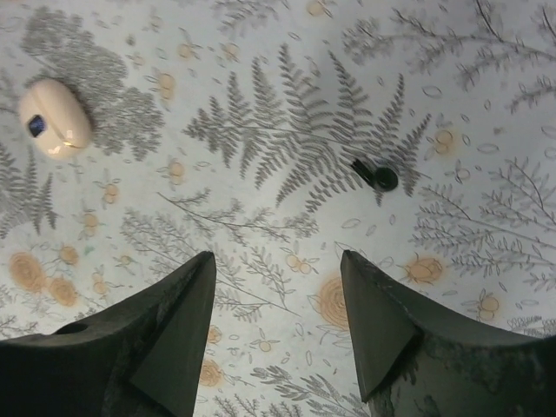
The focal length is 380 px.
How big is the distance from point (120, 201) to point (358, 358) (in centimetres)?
23.4

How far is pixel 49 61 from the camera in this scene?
277 millimetres

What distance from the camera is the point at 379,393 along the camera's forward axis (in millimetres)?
93

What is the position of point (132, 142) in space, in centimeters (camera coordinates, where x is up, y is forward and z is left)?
(4.9, 27.5, 10.7)

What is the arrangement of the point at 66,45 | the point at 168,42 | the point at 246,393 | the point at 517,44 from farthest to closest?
the point at 246,393 > the point at 66,45 > the point at 168,42 > the point at 517,44

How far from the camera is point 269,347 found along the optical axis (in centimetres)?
28.8

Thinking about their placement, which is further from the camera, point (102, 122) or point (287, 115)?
point (102, 122)

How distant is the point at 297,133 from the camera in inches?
9.44

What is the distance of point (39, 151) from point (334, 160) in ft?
0.775

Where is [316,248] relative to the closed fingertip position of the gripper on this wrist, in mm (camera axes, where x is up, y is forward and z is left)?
(-8, 107, -26)

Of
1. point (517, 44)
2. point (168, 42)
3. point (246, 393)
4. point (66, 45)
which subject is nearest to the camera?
point (517, 44)

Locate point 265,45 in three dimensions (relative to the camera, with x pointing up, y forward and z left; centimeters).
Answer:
(10.0, 23.1, 0.8)

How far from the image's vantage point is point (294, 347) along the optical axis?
28.2 cm

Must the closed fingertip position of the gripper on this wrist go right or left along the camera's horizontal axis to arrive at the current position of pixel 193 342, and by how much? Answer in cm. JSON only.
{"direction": "left", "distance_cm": 2.5}

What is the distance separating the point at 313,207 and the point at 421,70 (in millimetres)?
104

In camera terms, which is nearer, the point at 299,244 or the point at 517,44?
the point at 517,44

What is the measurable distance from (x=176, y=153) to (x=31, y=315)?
23.3 centimetres

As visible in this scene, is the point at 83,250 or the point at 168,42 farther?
the point at 83,250

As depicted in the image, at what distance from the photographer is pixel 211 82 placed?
24.7 centimetres

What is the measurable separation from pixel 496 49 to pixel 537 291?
0.471ft

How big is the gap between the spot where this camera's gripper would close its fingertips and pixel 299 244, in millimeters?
111

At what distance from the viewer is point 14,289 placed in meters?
0.353

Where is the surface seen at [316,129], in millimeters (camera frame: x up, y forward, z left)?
(50, 236, -24)

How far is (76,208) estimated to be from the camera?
0.306 metres

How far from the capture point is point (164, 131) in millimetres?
266

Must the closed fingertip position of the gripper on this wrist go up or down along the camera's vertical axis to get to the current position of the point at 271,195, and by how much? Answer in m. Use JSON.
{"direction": "up", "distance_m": 0.028}

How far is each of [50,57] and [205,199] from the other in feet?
0.511
